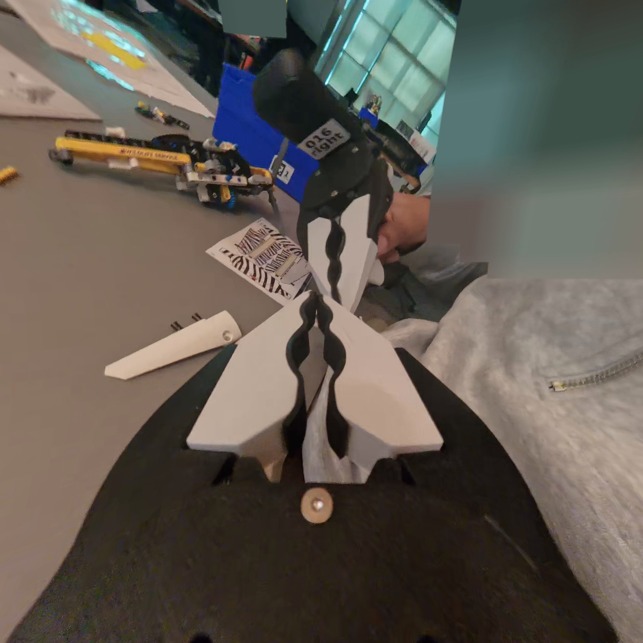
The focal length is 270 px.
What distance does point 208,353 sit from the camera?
7.88 inches

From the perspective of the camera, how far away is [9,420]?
121 millimetres

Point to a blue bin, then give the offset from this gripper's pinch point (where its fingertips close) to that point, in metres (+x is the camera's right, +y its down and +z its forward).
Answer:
[250,128], offset (-0.119, -0.310, 0.301)

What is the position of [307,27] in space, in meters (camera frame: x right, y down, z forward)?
(-0.237, -4.891, 4.490)

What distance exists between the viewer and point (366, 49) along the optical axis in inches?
194.59

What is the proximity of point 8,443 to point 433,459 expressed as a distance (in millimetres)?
171

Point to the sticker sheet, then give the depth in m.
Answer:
[268, 257], 0.330 m

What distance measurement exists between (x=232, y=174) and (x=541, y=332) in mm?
349

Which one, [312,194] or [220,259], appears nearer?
[312,194]

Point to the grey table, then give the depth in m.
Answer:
[87,278], 0.183 m

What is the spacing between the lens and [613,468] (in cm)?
10.8

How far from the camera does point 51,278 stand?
0.557ft

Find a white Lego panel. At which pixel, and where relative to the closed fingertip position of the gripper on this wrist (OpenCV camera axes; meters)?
(174,344), offset (-0.098, 0.030, 0.027)

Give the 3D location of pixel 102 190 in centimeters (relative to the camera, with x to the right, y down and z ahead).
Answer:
(-19.8, -11.8, 24.3)

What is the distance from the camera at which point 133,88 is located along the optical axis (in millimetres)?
413

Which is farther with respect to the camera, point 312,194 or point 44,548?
point 312,194

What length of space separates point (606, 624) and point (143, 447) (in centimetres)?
9.0

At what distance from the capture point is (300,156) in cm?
45.9

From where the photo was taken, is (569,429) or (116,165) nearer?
(569,429)

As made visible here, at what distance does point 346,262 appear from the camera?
0.204 m

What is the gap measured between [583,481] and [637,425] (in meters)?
0.034
